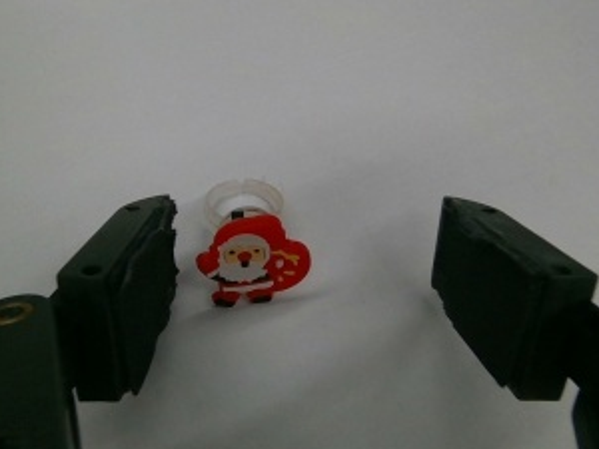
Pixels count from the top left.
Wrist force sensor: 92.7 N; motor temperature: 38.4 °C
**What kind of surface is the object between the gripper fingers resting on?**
A plain, pale, smooth surface

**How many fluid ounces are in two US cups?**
16 fluid ounces

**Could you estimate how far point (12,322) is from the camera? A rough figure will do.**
6 cm

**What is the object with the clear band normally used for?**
It is a novelty ring, worn on a finger as a festive decoration.

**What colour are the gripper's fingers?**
Black

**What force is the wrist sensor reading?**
The wrist force sensor reads 92.7 N.

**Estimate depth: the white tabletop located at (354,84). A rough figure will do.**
14 cm

